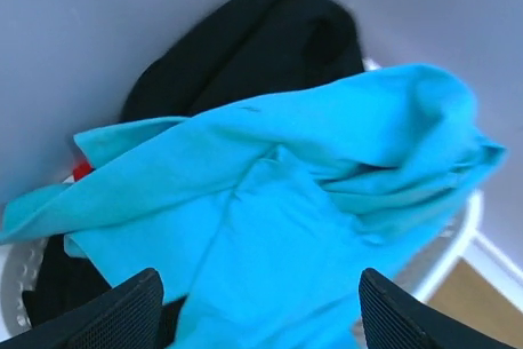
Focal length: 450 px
Is the Euclidean distance from the gripper fingertips to the turquoise t-shirt at (274, 207) greater than 20 centimetres? Return JSON. Answer: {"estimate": false}
The black t-shirt at (251, 41) won't move. To reach it, does the turquoise t-shirt at (274, 207) go up or down in the image? Return JSON. Answer: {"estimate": "up"}
